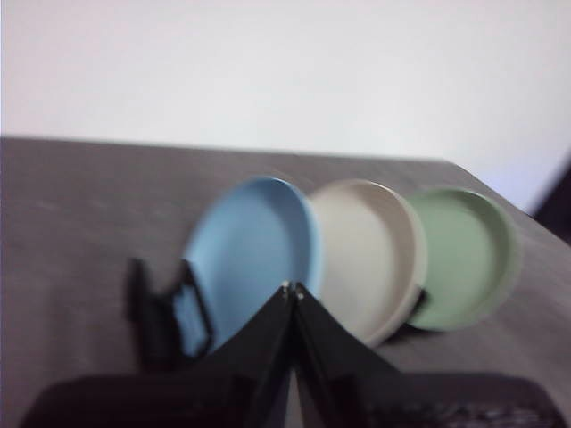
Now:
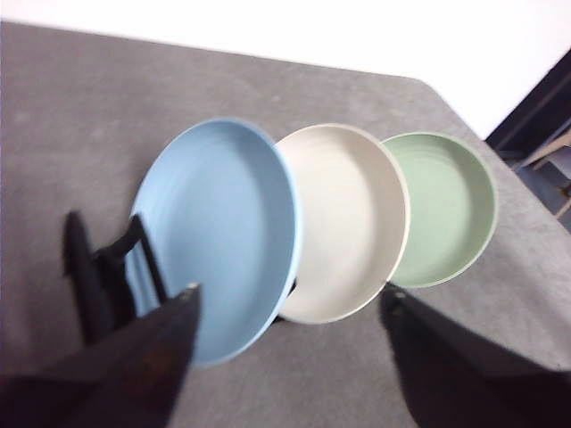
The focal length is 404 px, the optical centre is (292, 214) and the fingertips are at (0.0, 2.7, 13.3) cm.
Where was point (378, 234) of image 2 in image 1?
[399, 268]
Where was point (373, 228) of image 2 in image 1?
[394, 264]
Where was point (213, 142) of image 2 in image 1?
[249, 198]
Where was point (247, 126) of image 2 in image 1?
[276, 179]
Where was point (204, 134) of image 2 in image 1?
[241, 192]
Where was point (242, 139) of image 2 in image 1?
[272, 192]
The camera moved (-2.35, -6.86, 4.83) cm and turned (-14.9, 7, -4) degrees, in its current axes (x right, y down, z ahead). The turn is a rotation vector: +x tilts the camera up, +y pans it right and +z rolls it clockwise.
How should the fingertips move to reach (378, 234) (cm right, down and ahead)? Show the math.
In image 1: (399, 268)
Lens distortion: small
Corrected for the turn = (399, 268) rotated by (14.9, -7, 4) degrees = (347, 168)
Parallax in y = 168 - 234 = -66 px
Pixels from centre = 168 - 214 = -46 px
Depth = (focal length · move down - pixels from centre · move ahead) / parallax = (404 · (-6.86) - (-46) · 4.83) / (-66) = (-2771.44 - (-222.18)) / (-66) = -2549.26 / (-66) = 38.6 cm
Right of the camera = (x - centre x) · depth / focal length = (378 - 292) · 38.6 / 404 = 8.2 cm
Down from the camera = (y - centre y) · depth / focal length = (234 - 214) · 38.6 / 404 = 1.9 cm
From the fingertips = (right, down, depth) - fingertips = (8.2, 1.9, 38.6) - (0.0, 2.7, 13.3) = (8.2, -0.8, 25.3) cm
Would the fingertips close on that exact spot? no
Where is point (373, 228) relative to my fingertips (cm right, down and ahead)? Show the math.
In image 1: (394, 264)
Lens distortion: small
Corrected for the turn = (394, 264) rotated by (14.9, -7, 4) degrees = (343, 164)
Parallax in y = 164 - 228 = -64 px
Pixels from centre = 164 - 214 = -50 px
Depth = (focal length · move down - pixels from centre · move ahead) / parallax = (404 · (-6.86) - (-50) · 4.83) / (-64) = (-2771.44 - (-241.5)) / (-64) = -2529.94 / (-64) = 39.5 cm
Right of the camera = (x - centre x) · depth / focal length = (373 - 292) · 39.5 / 404 = 7.9 cm
Down from the camera = (y - centre y) · depth / focal length = (228 - 214) · 39.5 / 404 = 1.4 cm
From the fingertips = (right, down, depth) - fingertips = (7.9, 1.4, 39.5) - (0.0, 2.7, 13.3) = (7.9, -1.3, 26.2) cm
Would the fingertips close on that exact spot? no
